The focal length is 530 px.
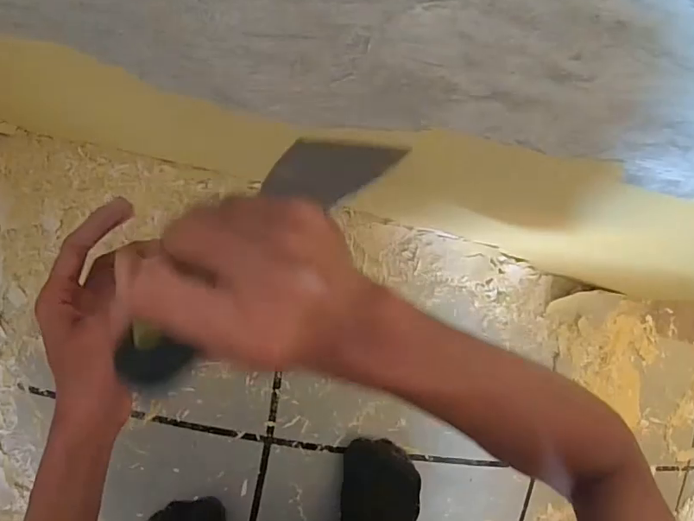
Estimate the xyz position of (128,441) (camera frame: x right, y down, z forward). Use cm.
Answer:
(-23.2, 19.6, 51.7)

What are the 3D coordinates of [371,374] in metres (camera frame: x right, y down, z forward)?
(0.013, 0.057, 0.268)

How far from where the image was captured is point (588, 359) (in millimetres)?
663

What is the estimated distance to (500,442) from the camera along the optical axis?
31.1cm

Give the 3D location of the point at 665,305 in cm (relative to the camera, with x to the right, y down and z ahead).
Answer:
(49.7, 5.9, 71.3)

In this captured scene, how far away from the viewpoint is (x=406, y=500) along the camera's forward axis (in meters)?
0.56

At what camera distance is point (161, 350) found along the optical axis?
17.9cm

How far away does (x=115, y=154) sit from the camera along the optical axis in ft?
1.67

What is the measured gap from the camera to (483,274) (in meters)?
0.62

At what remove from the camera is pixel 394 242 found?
59.3cm

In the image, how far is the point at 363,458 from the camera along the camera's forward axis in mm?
558

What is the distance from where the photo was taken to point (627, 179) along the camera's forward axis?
29.2 cm
